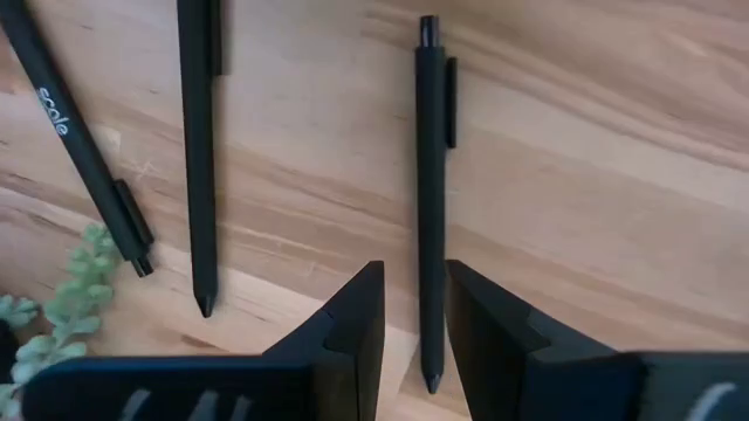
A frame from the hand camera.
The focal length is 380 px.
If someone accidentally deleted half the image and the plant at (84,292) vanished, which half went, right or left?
left
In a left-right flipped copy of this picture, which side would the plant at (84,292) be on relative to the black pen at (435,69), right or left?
right
